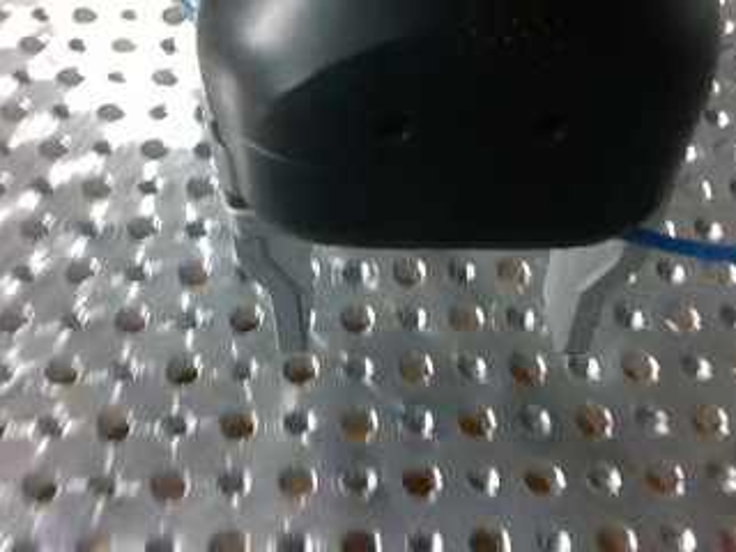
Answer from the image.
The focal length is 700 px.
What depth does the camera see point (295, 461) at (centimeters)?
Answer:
16.1 cm
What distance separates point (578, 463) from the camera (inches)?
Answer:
6.4 in
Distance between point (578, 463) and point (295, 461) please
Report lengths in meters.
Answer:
0.066 m
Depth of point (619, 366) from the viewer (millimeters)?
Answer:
174 mm
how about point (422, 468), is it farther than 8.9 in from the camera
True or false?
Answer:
False
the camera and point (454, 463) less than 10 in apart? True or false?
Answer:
True
